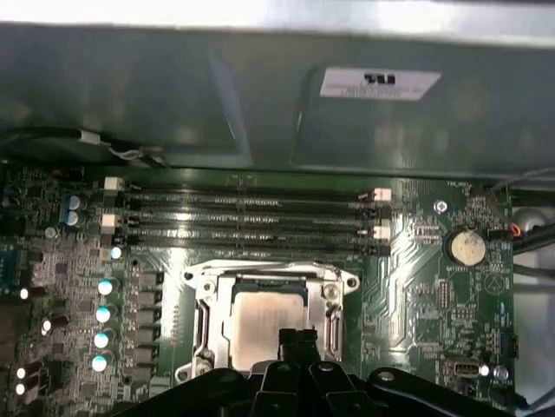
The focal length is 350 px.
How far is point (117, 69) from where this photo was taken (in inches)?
3.73

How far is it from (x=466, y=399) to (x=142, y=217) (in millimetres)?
173

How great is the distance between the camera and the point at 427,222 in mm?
203

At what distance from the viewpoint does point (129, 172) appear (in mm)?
203

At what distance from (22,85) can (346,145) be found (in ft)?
0.403

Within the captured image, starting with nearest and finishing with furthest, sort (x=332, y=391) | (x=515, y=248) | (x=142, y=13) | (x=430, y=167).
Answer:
(x=142, y=13)
(x=332, y=391)
(x=430, y=167)
(x=515, y=248)

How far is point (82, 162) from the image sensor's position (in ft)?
0.658

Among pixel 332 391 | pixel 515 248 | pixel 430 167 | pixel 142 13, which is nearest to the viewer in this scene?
pixel 142 13

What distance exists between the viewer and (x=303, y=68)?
88mm

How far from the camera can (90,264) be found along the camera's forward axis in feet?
0.651

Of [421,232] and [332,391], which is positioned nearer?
[332,391]

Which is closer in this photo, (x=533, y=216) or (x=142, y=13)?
(x=142, y=13)

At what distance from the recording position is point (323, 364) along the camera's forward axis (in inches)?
4.63

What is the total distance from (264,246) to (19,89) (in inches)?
5.17

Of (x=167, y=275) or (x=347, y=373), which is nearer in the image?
(x=347, y=373)

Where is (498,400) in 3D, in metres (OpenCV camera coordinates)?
(0.127, 0.107, 0.193)

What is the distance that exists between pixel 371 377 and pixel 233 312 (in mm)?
97

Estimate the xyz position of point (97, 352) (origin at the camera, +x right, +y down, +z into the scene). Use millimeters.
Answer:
(-101, 79, 194)

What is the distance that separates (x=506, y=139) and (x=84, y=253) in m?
0.220

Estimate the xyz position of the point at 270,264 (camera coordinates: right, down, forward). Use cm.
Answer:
(-0.3, 3.0, 19.7)

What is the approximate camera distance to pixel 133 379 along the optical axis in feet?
0.633

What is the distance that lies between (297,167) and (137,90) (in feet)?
0.349

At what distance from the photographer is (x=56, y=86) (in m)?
0.110
